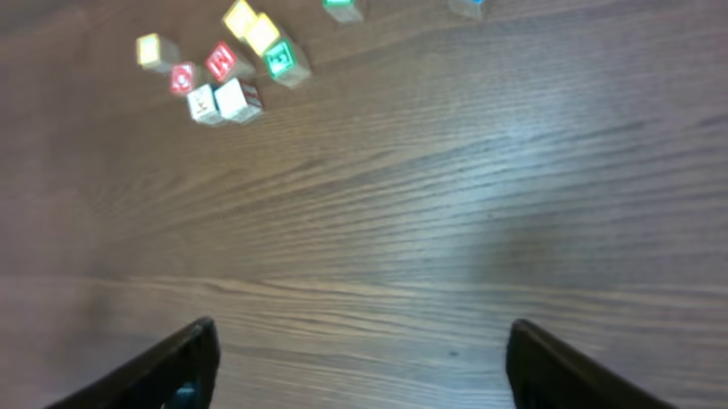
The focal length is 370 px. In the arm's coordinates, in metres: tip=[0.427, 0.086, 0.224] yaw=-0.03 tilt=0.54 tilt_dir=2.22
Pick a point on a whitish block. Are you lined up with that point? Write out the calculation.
Whitish block: pixel (157, 51)
Where the gripper would land: (458, 239)
Error right in the picture: about -0.320 m
Error up in the picture: about 0.195 m
Picture right, in the arm's axes = (cos(yaw), sin(yaw)) = (cos(-0.03), sin(-0.03)) = (1.000, -0.030)
Picture up, in the arm's axes = (-sin(yaw), cos(yaw)) = (0.030, 1.000)
Move = error right * picture right + error up * picture up = -0.320 * (1.000, -0.030) + 0.195 * (0.030, 1.000) = (-0.314, 0.205) m
New position = tip + move = (0.427, 0.086) + (-0.314, 0.205) = (0.113, 0.291) m
Distance to move = sqrt((-0.314)^2 + 0.205^2) = 0.375 m
Lined up (within 0.02 m)? 0.375 >= 0.02, so no
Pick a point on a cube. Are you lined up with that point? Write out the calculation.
Cube: pixel (287, 63)
Where the gripper would land: (458, 239)
Error right in the picture: about -0.151 m
Error up in the picture: about 0.159 m
Picture right, in the arm's axes = (cos(yaw), sin(yaw)) = (cos(-0.03), sin(-0.03)) = (1.000, -0.030)
Picture up, in the arm's axes = (-sin(yaw), cos(yaw)) = (0.030, 1.000)
Move = error right * picture right + error up * picture up = -0.151 * (1.000, -0.030) + 0.159 * (0.030, 1.000) = (-0.146, 0.164) m
New position = tip + move = (0.427, 0.086) + (-0.146, 0.164) = (0.281, 0.250) m
Distance to move = sqrt((-0.146)^2 + 0.164^2) = 0.220 m
Lined up (within 0.02 m)? 0.220 >= 0.02, so no
